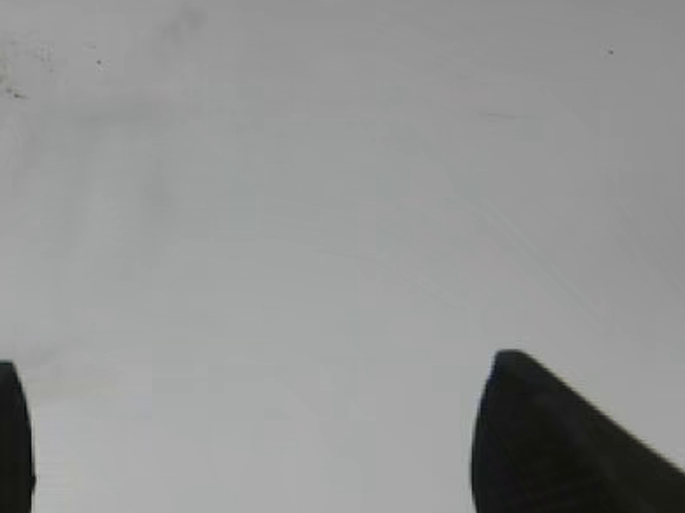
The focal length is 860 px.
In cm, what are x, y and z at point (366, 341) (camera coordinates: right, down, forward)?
(0.9, 3.5, 35.2)

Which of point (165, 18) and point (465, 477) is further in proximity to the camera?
point (165, 18)

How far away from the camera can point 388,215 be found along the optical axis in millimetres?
395

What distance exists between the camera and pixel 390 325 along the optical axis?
35.8 cm

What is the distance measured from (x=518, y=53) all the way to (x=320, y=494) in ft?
0.91

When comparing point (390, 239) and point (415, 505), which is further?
point (390, 239)

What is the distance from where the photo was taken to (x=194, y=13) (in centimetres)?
46.4

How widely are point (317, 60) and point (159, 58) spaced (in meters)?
0.08

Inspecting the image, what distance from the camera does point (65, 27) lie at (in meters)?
0.44

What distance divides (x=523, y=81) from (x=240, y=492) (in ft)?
0.89

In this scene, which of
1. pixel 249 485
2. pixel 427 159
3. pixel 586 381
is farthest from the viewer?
pixel 427 159

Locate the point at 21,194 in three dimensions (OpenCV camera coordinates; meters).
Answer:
(-0.143, -0.028, 0.373)

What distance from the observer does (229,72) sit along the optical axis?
0.44 metres

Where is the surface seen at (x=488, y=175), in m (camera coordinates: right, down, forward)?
(0.069, -0.039, 0.418)

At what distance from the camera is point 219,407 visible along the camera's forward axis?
12.80 inches

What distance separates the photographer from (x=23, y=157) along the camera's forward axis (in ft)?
1.27

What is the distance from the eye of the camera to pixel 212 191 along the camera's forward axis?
38.9cm

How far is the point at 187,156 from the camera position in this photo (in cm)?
40.0

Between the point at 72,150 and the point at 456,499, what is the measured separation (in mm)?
230

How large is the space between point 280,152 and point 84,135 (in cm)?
9.4

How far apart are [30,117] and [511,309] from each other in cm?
24.0

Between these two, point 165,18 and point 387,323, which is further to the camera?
point 165,18

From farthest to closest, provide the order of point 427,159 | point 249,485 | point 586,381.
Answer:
point 427,159, point 586,381, point 249,485
